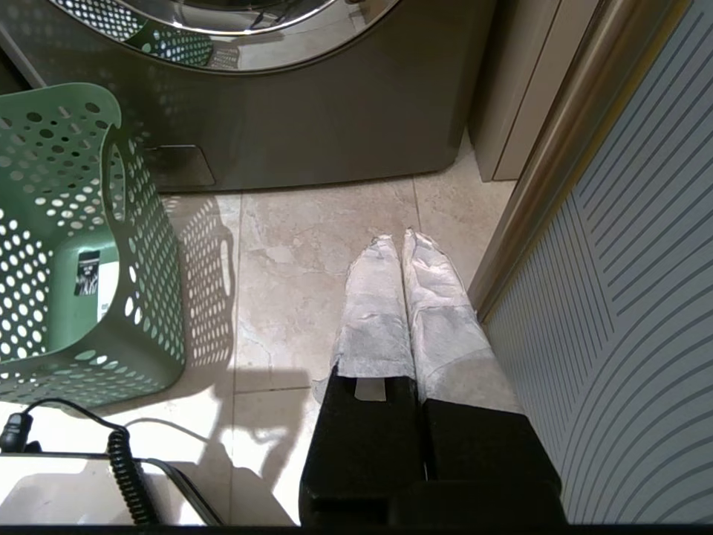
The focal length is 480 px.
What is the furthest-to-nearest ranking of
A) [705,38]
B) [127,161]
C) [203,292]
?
1. [203,292]
2. [127,161]
3. [705,38]

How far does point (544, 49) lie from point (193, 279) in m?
0.667

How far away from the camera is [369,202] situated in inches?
35.91

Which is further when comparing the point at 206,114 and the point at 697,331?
the point at 206,114

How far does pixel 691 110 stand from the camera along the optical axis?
0.250 meters

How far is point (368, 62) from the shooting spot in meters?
0.678

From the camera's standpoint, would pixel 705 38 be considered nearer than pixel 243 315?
Yes

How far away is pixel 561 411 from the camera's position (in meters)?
0.431

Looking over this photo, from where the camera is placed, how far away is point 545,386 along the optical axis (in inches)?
18.15

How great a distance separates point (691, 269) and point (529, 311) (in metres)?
0.218

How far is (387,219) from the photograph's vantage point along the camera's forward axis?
89.7cm

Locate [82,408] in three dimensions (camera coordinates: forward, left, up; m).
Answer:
(0.705, 0.405, -0.208)

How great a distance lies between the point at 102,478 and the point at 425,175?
2.365 ft

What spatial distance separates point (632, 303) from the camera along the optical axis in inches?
12.42

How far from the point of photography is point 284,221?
89.6cm

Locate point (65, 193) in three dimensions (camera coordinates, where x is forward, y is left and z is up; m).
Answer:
(0.784, 0.477, 0.121)

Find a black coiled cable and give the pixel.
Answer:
(123, 461)

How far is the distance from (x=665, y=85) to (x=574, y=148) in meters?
0.071
